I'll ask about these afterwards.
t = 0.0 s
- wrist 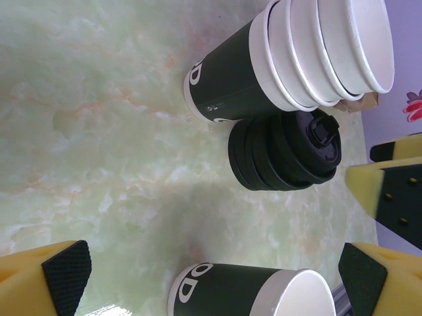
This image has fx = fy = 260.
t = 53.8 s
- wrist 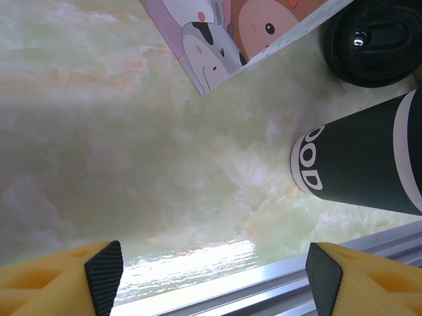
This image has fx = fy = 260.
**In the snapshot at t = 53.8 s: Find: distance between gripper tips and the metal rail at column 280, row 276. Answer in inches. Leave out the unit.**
6.0

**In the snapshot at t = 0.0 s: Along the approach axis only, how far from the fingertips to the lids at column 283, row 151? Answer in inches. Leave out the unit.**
5.6

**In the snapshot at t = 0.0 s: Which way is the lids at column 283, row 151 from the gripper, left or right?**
right

